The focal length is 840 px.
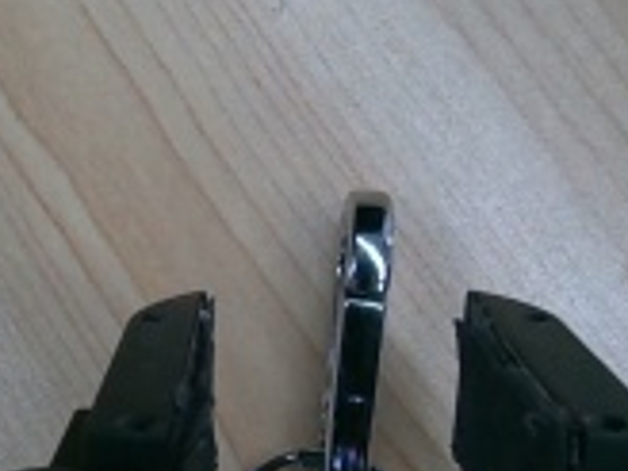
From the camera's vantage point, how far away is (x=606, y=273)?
0.13 m

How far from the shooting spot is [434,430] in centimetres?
12.7

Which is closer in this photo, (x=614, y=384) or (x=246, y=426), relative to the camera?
(x=614, y=384)

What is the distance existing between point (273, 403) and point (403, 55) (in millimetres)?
60

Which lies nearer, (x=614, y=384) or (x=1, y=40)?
(x=614, y=384)

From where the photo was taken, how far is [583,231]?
0.13 m

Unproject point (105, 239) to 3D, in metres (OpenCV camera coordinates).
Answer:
(-0.034, 0.001, 0.134)

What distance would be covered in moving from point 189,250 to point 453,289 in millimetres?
42

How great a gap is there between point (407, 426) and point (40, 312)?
6.1 centimetres

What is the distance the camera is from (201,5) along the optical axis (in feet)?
0.47

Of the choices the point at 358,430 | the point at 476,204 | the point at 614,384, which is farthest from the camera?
the point at 476,204

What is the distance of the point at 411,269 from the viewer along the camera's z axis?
0.13m

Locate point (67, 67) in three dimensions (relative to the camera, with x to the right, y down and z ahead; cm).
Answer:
(-4.1, -2.8, 14.0)

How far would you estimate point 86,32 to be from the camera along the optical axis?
0.14 metres

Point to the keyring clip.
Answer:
(346, 411)

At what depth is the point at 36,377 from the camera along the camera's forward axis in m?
0.13

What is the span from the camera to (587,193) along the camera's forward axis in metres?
0.14

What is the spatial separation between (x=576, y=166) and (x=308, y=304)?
4.8 centimetres
